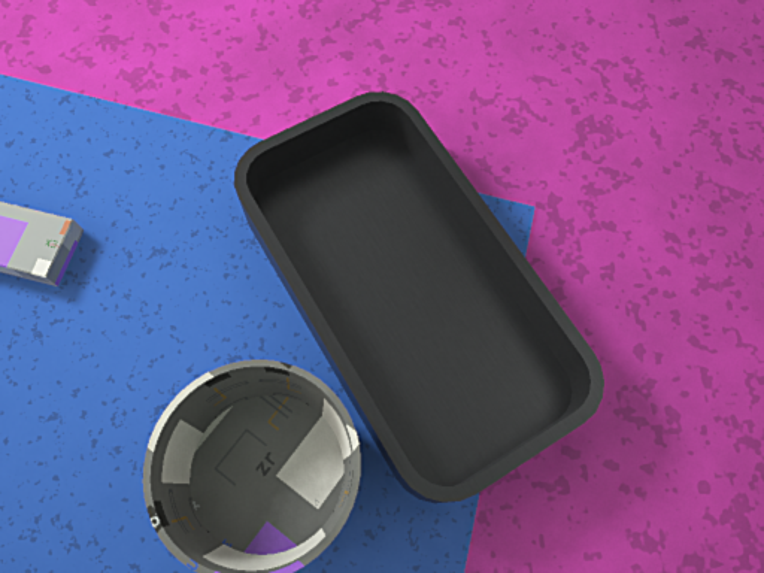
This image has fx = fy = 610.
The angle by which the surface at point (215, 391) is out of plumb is 6°.
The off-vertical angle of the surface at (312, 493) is 90°.
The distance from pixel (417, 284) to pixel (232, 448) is 5.7 inches.
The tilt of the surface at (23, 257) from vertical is 90°.
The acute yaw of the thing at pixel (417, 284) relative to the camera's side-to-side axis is 59°.
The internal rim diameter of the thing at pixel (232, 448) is 3.7 inches.
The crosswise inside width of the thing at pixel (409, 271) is 4.3 inches.
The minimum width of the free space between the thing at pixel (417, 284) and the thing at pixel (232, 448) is 0.4 inches.
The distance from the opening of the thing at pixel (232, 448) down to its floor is 2.0 inches.
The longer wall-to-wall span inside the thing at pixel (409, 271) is 8.7 inches.
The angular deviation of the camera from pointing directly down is 20°.
